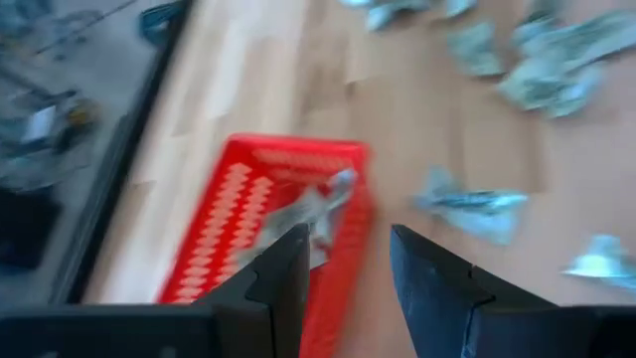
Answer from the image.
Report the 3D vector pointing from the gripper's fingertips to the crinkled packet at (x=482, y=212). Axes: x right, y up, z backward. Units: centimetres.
(8.2, 0.2, -7.3)

